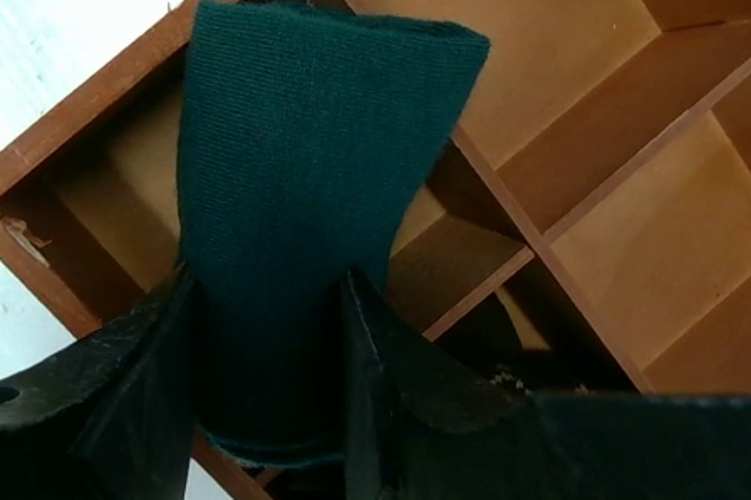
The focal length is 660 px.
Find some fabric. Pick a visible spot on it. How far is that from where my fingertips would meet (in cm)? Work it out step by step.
Where the fingertips would meet: pixel (270, 274), depth ≈ 14.9 cm
Fabric: pixel (322, 113), depth ≈ 11.5 cm
Forward = object depth - fingertip depth = 11.5 - 14.9 = -3.4 cm
Right of the fingertips ≈ 1.0 cm
Down from the fingertips ≈ -3.2 cm
Total distance = √(forward² + right² + down²) = √((-3.4)² + 1.0² + (-3.2)²) = 4.8 cm
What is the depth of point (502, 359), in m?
0.181
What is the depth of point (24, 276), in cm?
13.1
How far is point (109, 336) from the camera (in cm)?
9.8
